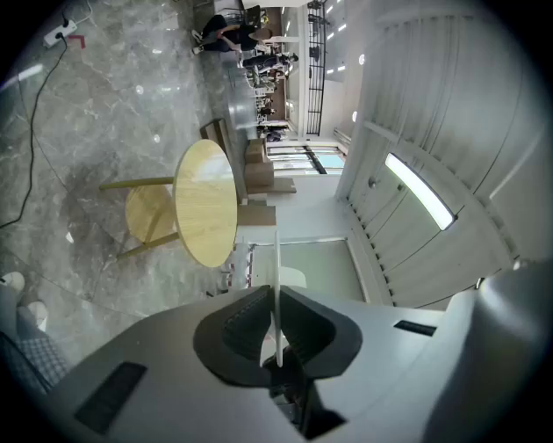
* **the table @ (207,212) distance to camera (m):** 0.48
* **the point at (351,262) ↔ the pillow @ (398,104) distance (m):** Can't see any pillow.
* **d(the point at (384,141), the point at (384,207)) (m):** 1.07
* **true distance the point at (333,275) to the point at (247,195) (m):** 2.51
